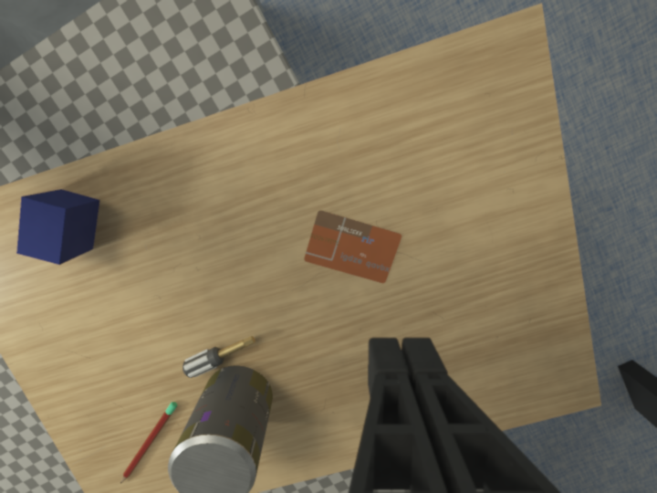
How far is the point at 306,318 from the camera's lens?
406 millimetres

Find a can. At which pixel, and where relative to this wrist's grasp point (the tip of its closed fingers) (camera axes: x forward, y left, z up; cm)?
[224,435], offset (20.7, 10.6, -12.2)

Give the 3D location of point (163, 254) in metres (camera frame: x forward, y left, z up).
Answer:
(0.387, 0.164, -0.008)

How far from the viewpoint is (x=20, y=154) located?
362 millimetres

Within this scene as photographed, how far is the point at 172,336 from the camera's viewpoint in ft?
1.349

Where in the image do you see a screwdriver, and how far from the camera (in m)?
(212, 358), 0.396 m

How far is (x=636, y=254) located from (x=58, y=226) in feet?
4.934

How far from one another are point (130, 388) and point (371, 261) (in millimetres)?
300

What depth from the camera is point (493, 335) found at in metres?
0.411

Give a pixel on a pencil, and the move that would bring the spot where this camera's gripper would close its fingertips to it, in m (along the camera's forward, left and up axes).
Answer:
(150, 440), offset (0.324, 0.221, -0.184)

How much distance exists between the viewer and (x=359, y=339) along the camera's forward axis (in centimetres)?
41.2

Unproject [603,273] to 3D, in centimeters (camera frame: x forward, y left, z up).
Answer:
(124.8, -88.2, -8.6)

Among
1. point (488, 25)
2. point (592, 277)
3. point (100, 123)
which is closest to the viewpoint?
point (488, 25)

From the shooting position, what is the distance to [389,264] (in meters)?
0.389

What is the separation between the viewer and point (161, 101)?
0.350m

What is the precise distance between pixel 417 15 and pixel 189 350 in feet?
3.436

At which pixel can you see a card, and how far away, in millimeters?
(352,246), 384 millimeters

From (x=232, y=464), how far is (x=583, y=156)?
1259 mm

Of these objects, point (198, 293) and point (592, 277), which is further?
point (592, 277)

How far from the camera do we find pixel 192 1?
329mm

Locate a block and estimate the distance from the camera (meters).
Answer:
[57, 225], 0.328 meters

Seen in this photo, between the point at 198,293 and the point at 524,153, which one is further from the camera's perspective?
the point at 198,293
